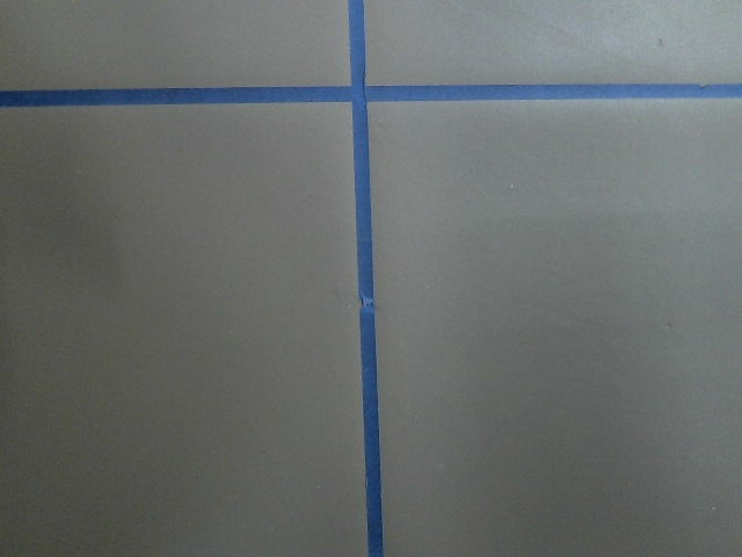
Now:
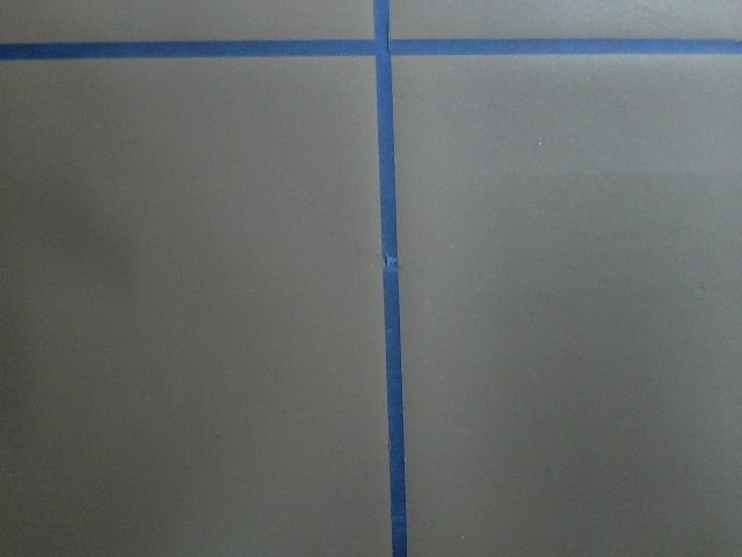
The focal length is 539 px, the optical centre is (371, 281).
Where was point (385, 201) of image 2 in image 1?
[361, 243]
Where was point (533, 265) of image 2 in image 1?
[507, 304]
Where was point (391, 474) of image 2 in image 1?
[368, 510]
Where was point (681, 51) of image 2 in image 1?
[647, 96]
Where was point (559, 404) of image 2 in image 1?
[533, 440]
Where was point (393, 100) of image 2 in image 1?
[369, 145]
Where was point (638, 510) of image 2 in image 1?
[611, 542]
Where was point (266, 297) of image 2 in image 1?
[244, 337]
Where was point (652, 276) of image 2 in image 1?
[622, 314]
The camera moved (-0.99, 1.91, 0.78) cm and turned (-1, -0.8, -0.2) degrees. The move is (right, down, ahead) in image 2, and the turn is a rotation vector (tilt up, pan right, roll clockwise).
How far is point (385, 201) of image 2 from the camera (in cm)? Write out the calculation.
Match in image 1: (361, 243)
Lens distortion: small
Corrected for the turn = (361, 243) rotated by (1, 0.8, 0.2) degrees = (369, 234)
Parallax in y = 234 - 201 = 33 px
Pixels from centre = 234 - 281 = -47 px
Depth = (focal length * move down - pixels from centre * move ahead) / parallax = (539 * 1.91 - (-47) * 0.78) / 33 = (1029.49 - (-36.66)) / 33 = 1066.15 / 33 = 32.3 cm
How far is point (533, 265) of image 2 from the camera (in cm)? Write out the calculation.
Match in image 1: (507, 304)
Lens distortion: small
Corrected for the turn = (507, 304) rotated by (1, 0.8, 0.2) degrees = (515, 295)
Parallax in y = 295 - 265 = 30 px
Pixels from centre = 295 - 281 = 14 px
Depth = (focal length * move down - pixels from centre * move ahead) / parallax = (539 * 1.91 - 14 * 0.78) / 30 = (1029.49 - 10.92) / 30 = 1018.57 / 30 = 34.0 cm
